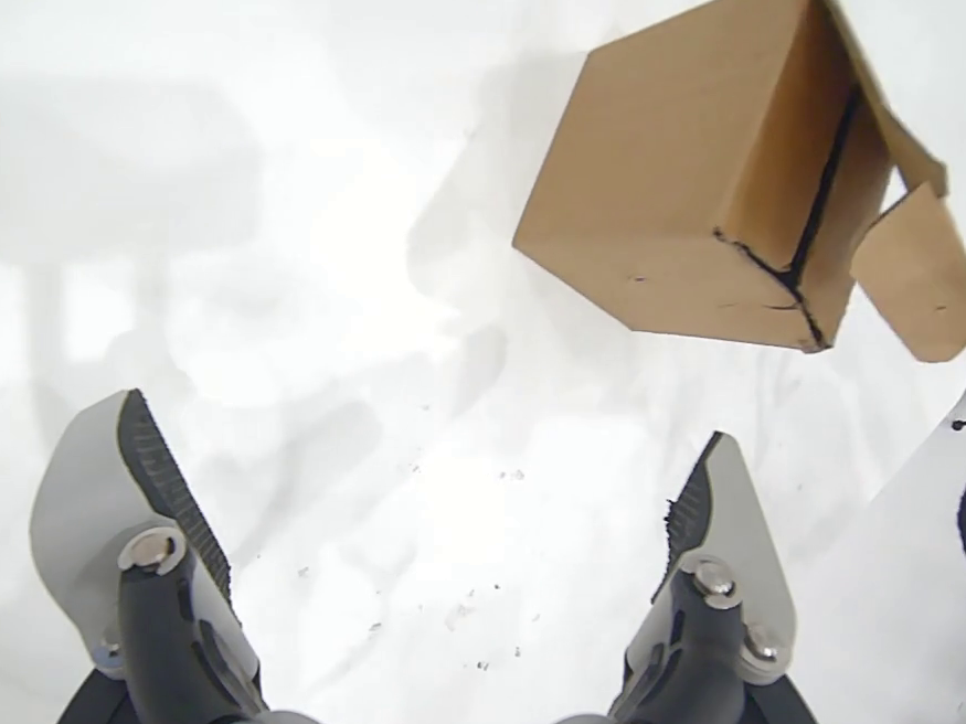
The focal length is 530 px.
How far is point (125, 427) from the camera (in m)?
0.090
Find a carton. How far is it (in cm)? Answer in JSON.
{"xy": [683, 198], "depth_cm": 13.9}
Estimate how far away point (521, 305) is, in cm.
20.3
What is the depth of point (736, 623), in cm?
7.8
